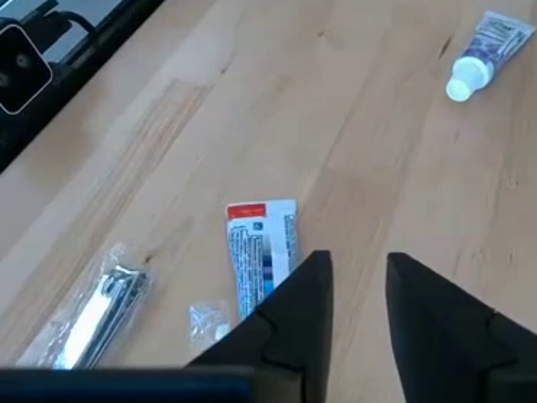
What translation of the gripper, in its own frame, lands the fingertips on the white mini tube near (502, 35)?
11.0 centimeters right, 4.5 centimeters up and 23.0 centimeters forward.

